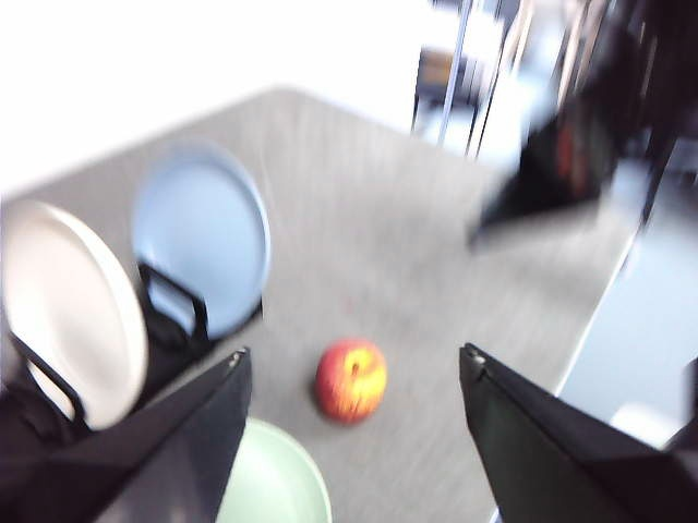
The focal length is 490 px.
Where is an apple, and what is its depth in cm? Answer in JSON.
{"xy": [352, 373], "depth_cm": 49.0}
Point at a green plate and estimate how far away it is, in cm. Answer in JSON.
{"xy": [275, 485], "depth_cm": 45.0}
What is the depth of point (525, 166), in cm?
27.4
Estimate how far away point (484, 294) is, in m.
0.662
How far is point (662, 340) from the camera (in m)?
1.592
